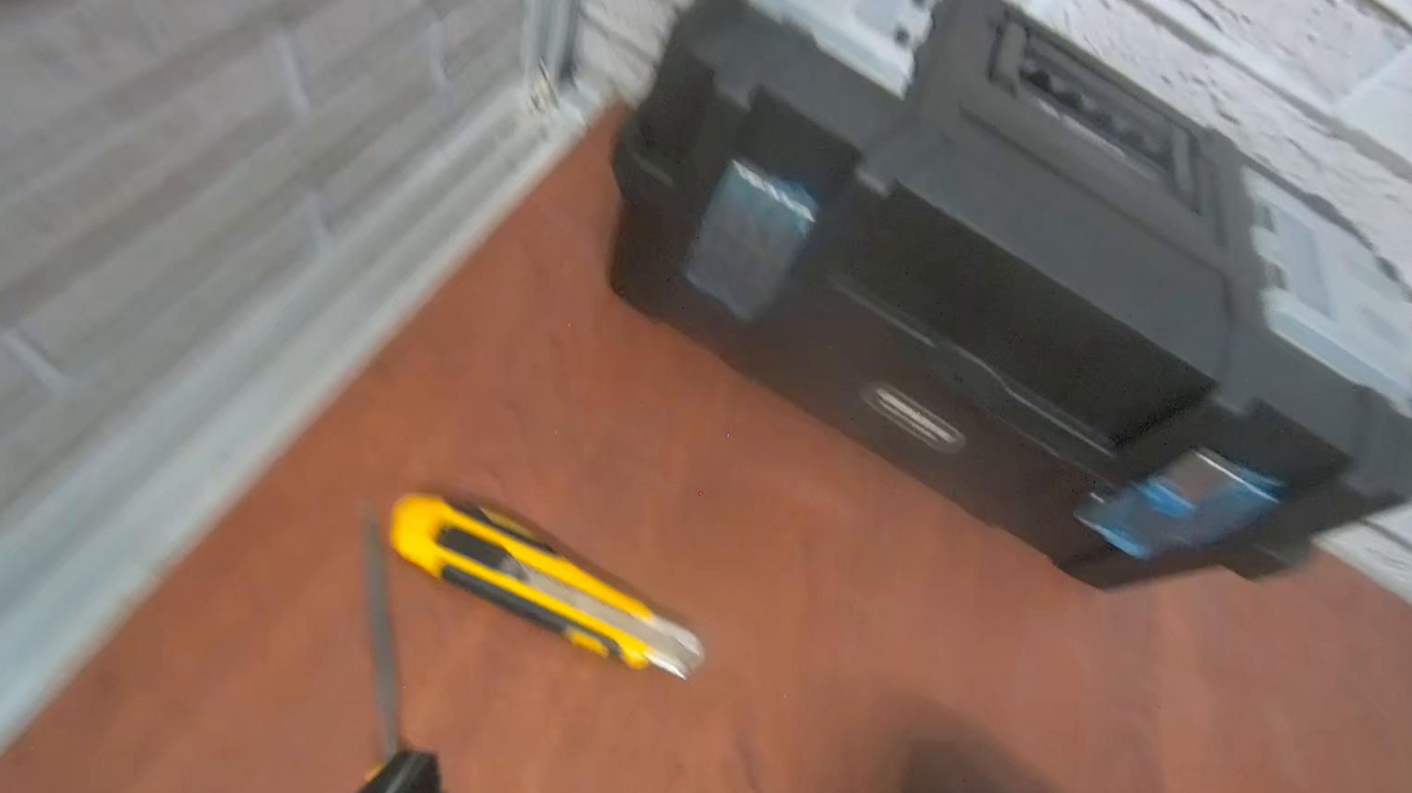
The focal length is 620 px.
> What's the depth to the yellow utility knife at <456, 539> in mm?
295 mm
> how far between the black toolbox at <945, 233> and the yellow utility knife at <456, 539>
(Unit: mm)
261 mm
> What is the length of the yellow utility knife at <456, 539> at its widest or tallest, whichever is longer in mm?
166 mm
